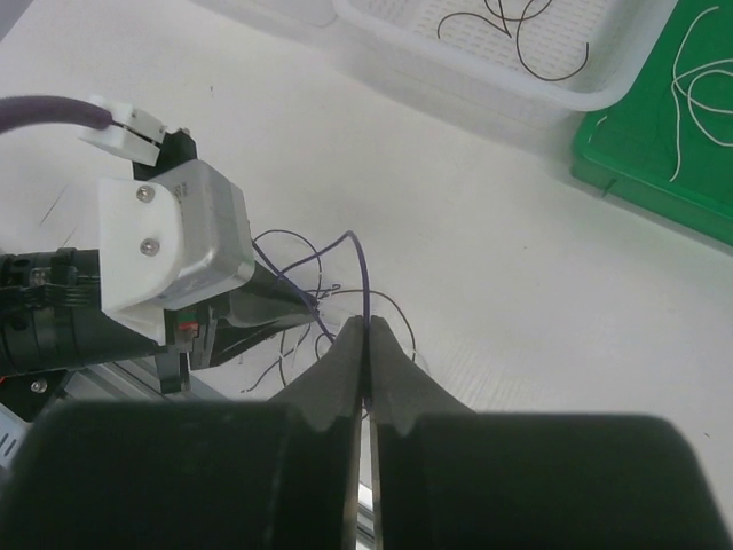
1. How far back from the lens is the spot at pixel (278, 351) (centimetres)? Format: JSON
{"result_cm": 42.6}
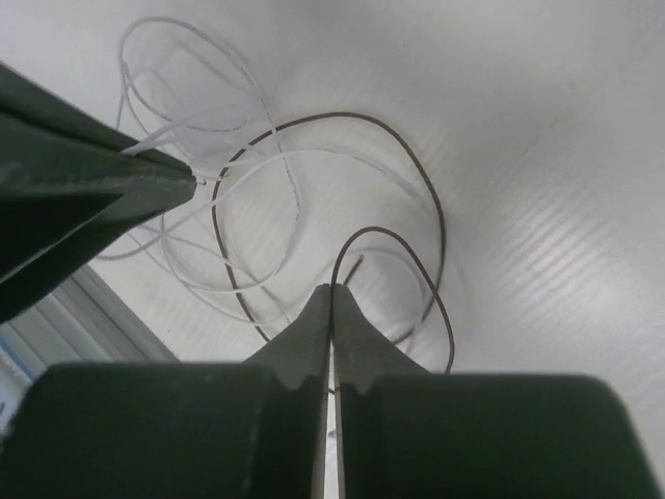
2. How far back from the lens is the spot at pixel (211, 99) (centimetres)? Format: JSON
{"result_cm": 20.2}
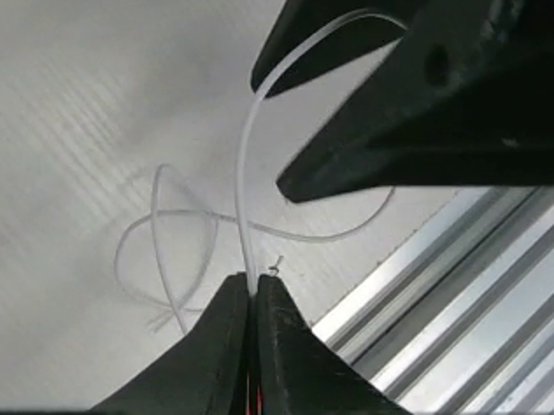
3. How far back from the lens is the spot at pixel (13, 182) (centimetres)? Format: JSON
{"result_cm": 27.8}
